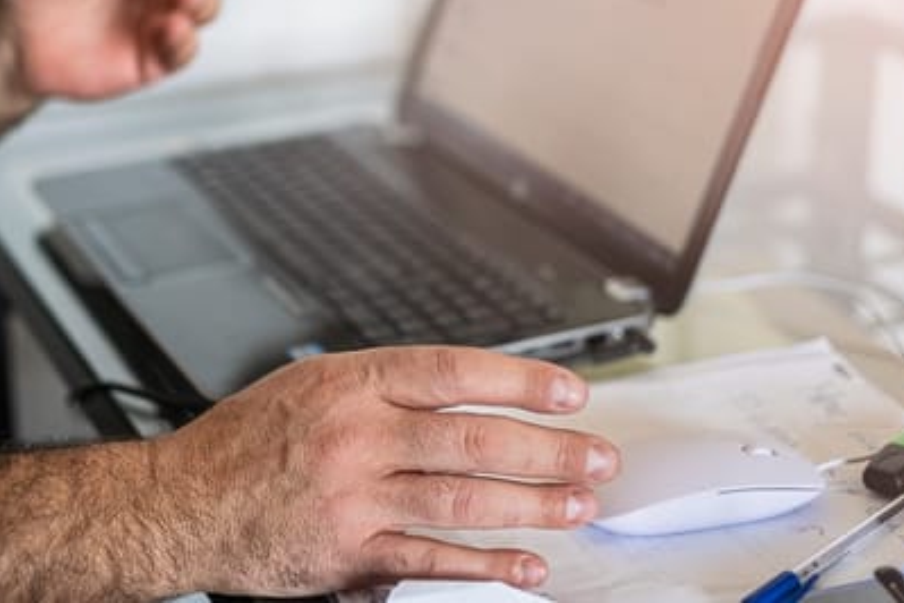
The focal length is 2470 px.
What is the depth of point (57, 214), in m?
1.521
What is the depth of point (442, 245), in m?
1.453
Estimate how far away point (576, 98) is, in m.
1.493
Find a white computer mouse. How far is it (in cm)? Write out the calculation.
Pixel: (703, 483)
Edges: (599, 495), (819, 472)
Apparent size = sqrt((819 - 599)**2 + (495 - 472)**2) = 221 px
True size ~ 10.4 cm
Distance from the camera = focal length * true size / apparent size = 2470 * 10.4 / 221 = 116.2 cm
